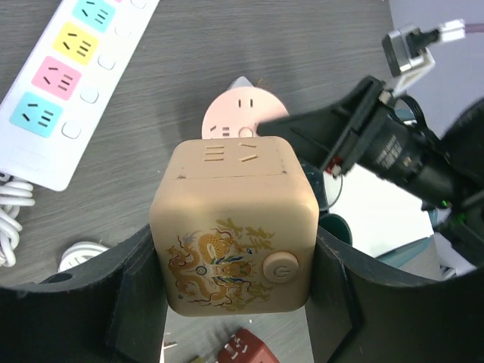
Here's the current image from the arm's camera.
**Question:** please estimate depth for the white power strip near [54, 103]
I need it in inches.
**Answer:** Around 11.4 in.

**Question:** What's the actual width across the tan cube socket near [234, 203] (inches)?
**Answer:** Best guess: 2.1 in.

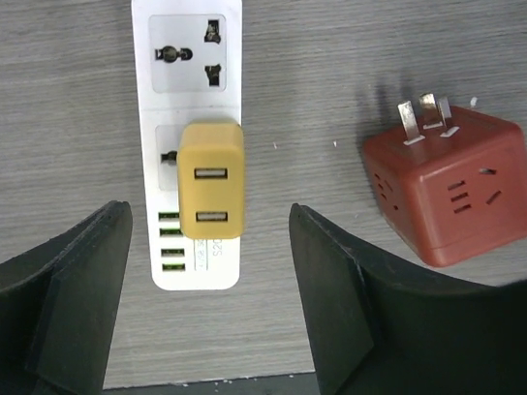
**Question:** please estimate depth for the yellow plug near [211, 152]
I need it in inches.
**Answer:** Around 5.5 in.

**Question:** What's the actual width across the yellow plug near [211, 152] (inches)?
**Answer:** Best guess: 1.0 in.

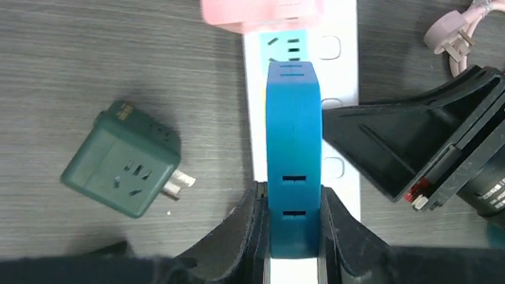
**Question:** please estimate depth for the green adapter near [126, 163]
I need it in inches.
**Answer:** Around 9.5 in.

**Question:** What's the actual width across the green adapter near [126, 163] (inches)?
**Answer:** Best guess: 3.0 in.

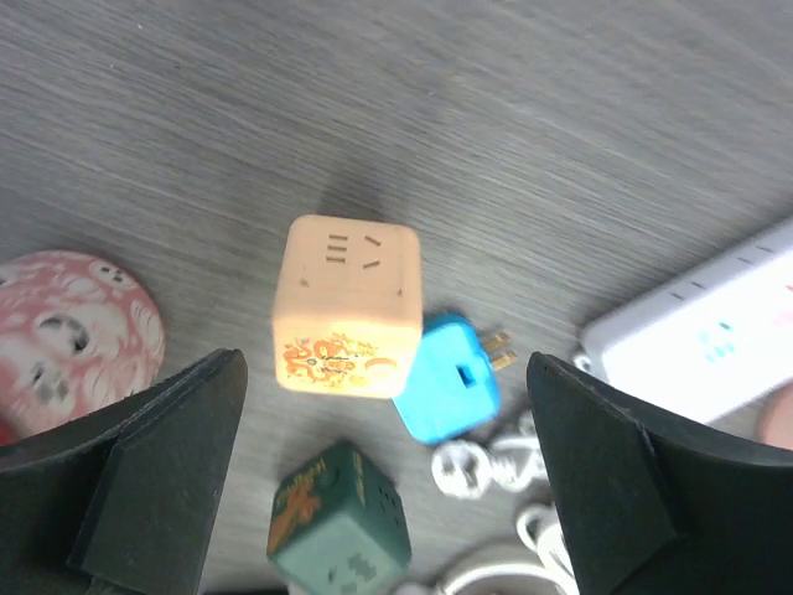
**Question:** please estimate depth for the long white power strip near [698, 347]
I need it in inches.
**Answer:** Around 10.4 in.

